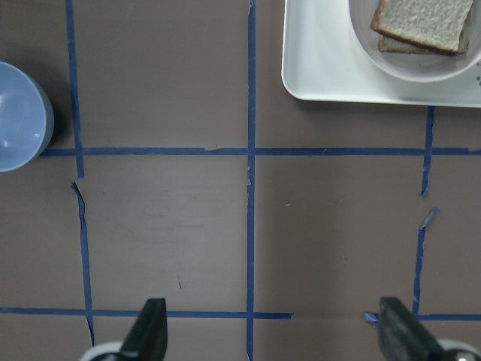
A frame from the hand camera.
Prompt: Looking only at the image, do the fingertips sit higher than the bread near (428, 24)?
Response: No

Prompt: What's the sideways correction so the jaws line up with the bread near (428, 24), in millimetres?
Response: Right 216 mm

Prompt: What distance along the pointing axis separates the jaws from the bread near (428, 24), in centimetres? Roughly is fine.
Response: 29 cm

